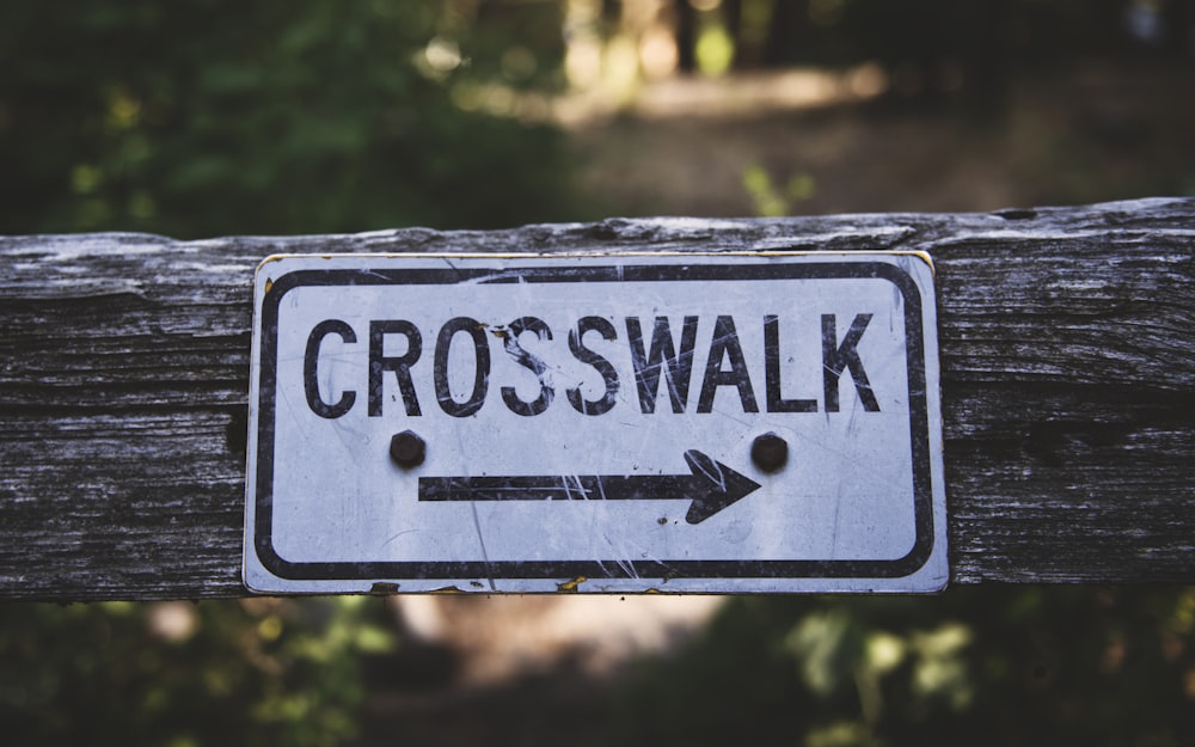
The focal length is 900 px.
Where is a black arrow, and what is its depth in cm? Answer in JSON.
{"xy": [606, 487], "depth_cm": 39.8}
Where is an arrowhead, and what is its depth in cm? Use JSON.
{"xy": [716, 487], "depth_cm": 39.7}
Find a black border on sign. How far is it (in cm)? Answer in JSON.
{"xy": [595, 567], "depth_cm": 39.3}
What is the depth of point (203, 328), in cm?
41.9
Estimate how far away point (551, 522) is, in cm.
39.6
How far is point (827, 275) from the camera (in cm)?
40.7
